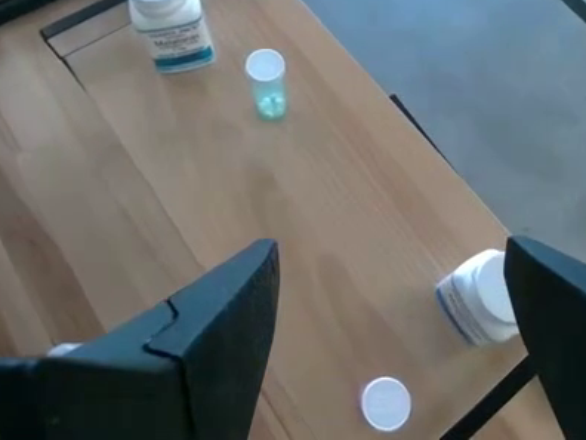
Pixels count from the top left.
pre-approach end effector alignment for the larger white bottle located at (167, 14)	left 14 centimetres / up 4 centimetres
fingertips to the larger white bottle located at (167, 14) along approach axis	25 centimetres
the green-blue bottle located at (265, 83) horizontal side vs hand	left
